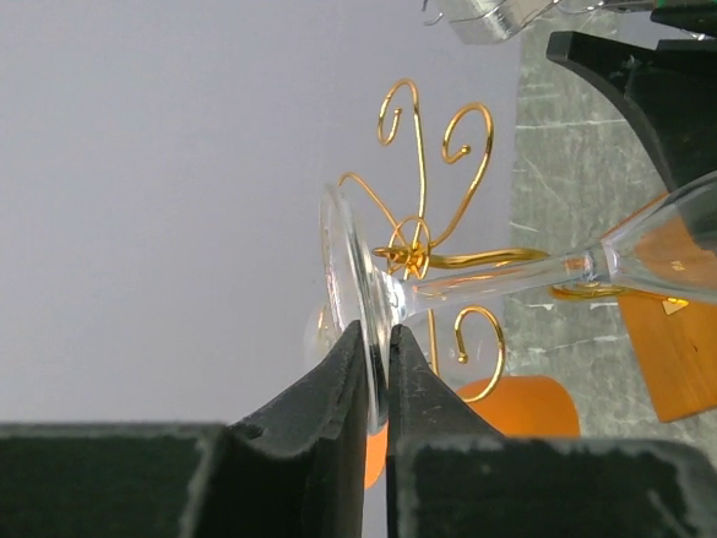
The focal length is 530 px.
(1) Depth to the surface at x=70, y=288, please. Roughly is fine.
Solution: 551 millimetres
(2) What is the distance between the camera and the surface at x=191, y=65? Roughly is fine.
Solution: 608 millimetres
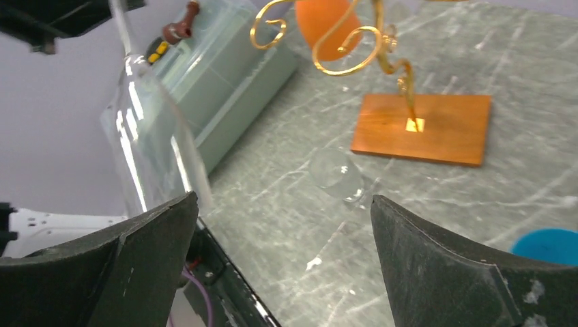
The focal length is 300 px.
(3) Depth to the surface at x=230, y=186, please. Roughly is fine.
Solution: 695 millimetres
(4) What is the distance between the camera and the surface at x=80, y=44? Roughly is fine.
Solution: 593 millimetres
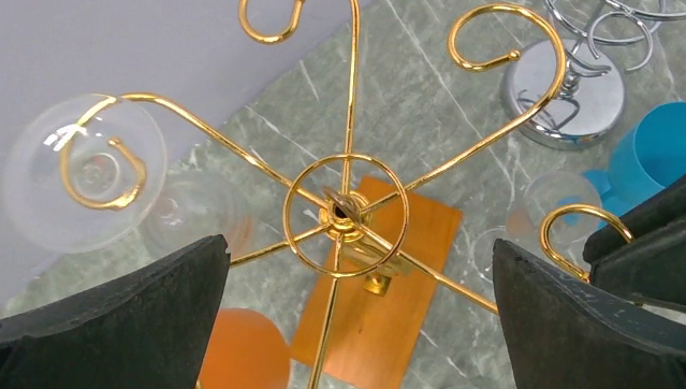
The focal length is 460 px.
(5) Depth to the surface at x=115, y=247, please. Roughly is fine.
Solution: 564 millimetres
(6) What is the distance between the camera and the surface at x=588, y=95? Roughly is fine.
Solution: 531 millimetres
